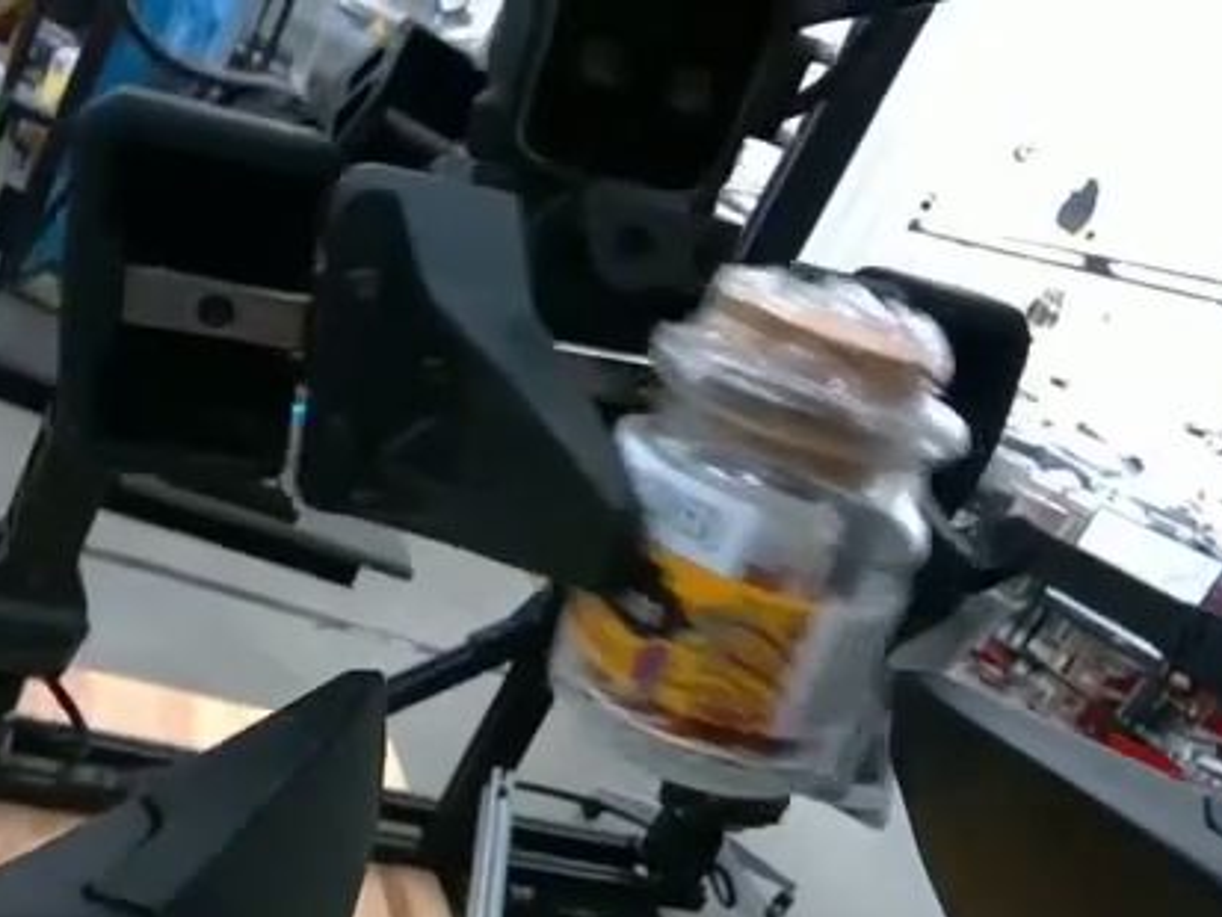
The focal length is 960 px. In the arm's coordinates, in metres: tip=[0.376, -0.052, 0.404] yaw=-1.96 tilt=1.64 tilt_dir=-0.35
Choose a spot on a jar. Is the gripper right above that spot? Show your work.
Jar: at (770, 533)
Going straight down, the gripper lands at: (650, 708)
Offset right in the image: about 0.002 m
Offset up in the image: about 0.002 m
Image right, in the arm's axes = (cos(yaw), sin(yaw)) = (cos(-1.96), sin(-1.96)) = (-0.379, -0.925)
Image up, in the arm's axes = (-sin(yaw), cos(yaw)) = (0.925, -0.379)
Move = offset right * image right + offset up * image up = 0.002 * (-0.379, -0.925) + 0.002 * (0.925, -0.379) = (0.001, -0.003) m
Target = tip + move = (0.376, -0.052) + (0.001, -0.003) = (0.377, -0.055) m
Length of the move = sqrt(0.001^2 + (-0.003)^2) = 0.003 m
Lined up (within 0.02 m)? 0.003 < 0.02, so yes
